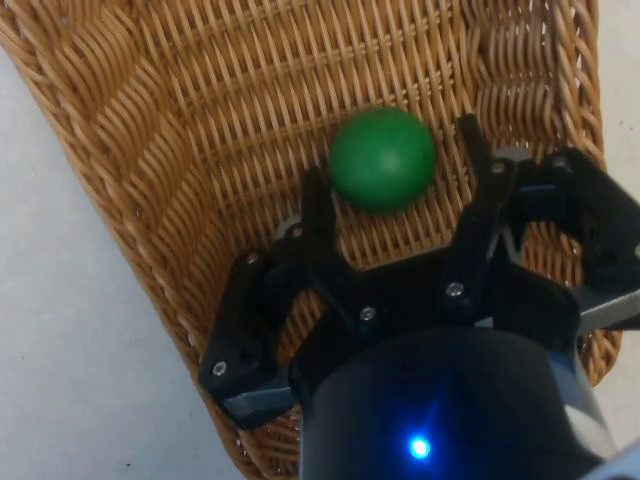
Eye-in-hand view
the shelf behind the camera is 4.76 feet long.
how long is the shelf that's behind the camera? the shelf behind the camera is 4.76 feet long.
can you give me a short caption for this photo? a black robot gripper reaches into a wicker basket with a green ball inside.
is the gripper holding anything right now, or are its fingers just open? nothing held, fingers open
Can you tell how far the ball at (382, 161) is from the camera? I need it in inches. 9.5 in
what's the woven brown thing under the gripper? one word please basket
